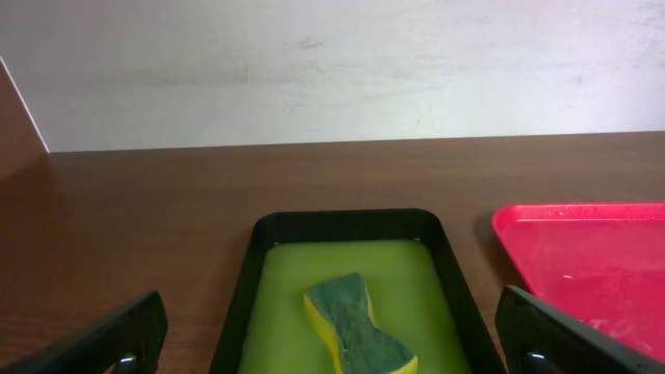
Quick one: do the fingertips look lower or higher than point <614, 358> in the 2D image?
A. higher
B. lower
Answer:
A. higher
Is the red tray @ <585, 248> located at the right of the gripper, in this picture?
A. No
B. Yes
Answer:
B. Yes
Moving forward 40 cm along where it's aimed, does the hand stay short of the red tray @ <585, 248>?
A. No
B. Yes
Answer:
A. No
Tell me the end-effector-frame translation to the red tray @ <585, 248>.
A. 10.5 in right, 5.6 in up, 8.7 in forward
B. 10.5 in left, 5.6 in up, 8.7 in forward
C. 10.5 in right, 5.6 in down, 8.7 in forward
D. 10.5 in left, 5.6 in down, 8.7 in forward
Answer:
C. 10.5 in right, 5.6 in down, 8.7 in forward
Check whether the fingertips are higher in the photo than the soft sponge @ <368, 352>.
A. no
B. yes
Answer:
B. yes
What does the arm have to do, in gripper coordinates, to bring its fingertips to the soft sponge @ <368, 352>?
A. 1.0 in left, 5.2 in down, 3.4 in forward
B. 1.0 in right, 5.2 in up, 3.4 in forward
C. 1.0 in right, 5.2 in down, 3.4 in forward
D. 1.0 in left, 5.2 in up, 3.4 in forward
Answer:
C. 1.0 in right, 5.2 in down, 3.4 in forward
